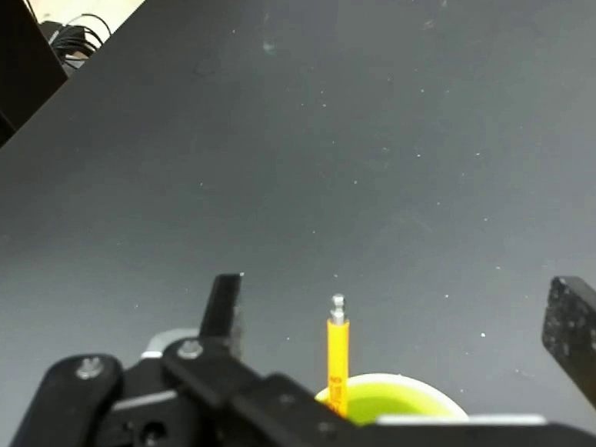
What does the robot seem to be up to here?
It seems to be either picking a thin stick-like object out of a container or putting it in.
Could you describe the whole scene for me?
A dark, speckled tabletop fills most of the view, with black gripper parts along the bottom and right edge. Near the bottom, an orange stick with a silver metal tip stands upright by a bright yellow-green round container, partly hidden by the gripper. In the top left corner, some dark cables lie beyond the table's edge.
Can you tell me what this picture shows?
A black gripper is held open above a dark tabletop, with a thin orange stick with a metal tip standing in a yellow-green container below it.
Which object has the greater depth, the spot at (339,356) or the surface at (530,75)?
surface at (530,75)
Tell me how far it is between the spot at (339,356) and the surface at (86,85). I need it in cm. A rough figure will do. Just the number.
32
